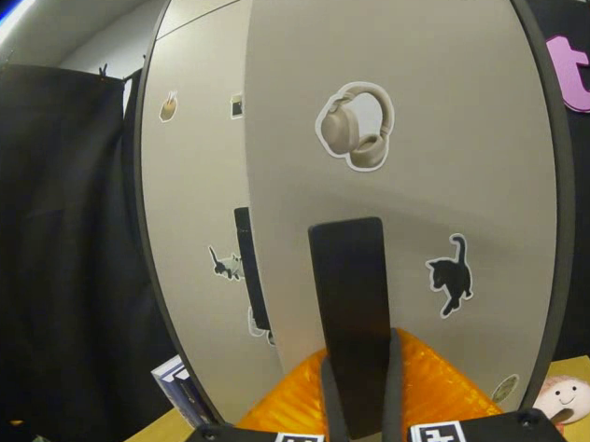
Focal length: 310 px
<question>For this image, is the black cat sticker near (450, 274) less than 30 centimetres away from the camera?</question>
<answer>yes</answer>
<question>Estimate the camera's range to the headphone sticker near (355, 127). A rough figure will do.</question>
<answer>approximately 13 centimetres</answer>
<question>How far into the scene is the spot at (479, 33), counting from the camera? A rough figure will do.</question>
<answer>approximately 12 centimetres</answer>
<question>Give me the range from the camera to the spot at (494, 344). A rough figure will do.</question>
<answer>approximately 15 centimetres</answer>
